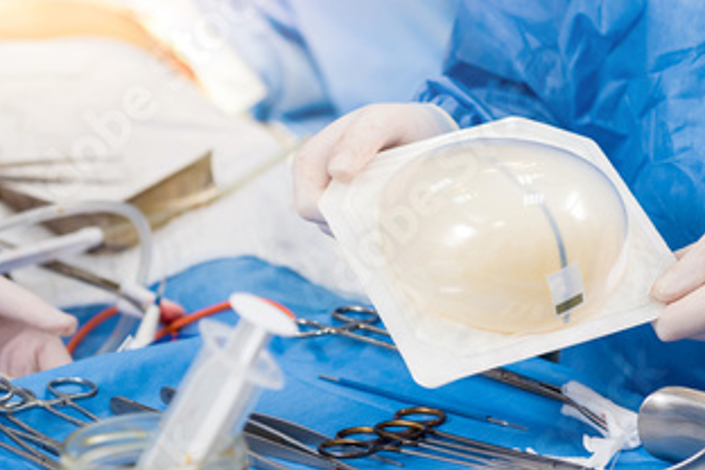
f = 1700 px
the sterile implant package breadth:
173 millimetres
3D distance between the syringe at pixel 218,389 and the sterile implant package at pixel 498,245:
234 millimetres
